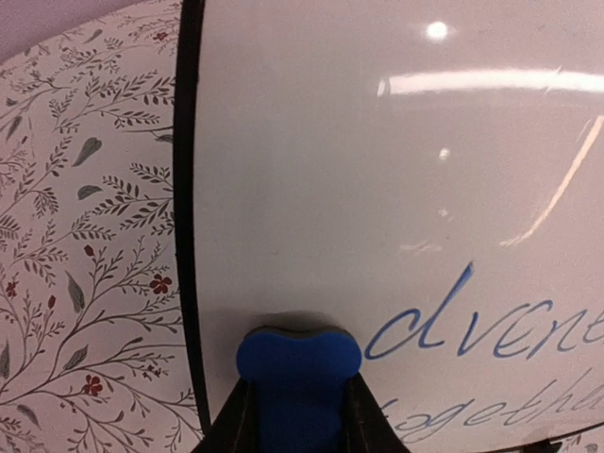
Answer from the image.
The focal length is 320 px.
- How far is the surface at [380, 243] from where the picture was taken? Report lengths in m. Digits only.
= 0.086
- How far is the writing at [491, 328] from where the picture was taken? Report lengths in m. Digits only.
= 0.099
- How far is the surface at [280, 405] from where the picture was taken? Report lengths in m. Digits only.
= 0.082
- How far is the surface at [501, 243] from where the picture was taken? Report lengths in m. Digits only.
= 0.085
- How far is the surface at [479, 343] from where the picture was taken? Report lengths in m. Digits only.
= 0.103
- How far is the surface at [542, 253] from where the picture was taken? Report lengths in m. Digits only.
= 0.086
